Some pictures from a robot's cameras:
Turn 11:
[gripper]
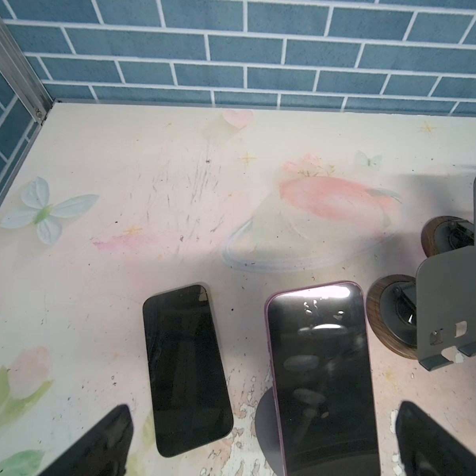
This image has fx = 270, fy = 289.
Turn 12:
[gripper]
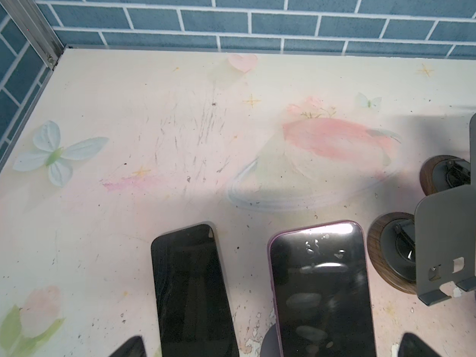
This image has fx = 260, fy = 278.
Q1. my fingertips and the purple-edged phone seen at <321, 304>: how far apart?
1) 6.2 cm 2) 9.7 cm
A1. 2) 9.7 cm

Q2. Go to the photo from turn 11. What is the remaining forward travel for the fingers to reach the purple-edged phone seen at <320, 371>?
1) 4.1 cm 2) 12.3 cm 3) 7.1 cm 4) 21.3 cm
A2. 3) 7.1 cm

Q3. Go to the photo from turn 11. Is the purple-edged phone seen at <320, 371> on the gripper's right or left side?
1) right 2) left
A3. 1) right

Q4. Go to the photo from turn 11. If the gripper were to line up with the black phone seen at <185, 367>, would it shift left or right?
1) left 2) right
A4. 1) left

